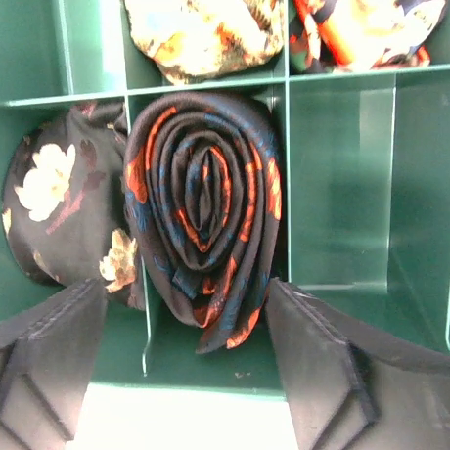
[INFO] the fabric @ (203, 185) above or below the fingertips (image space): above
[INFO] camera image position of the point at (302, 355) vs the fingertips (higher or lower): lower
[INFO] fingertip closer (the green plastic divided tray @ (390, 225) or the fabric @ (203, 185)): fabric
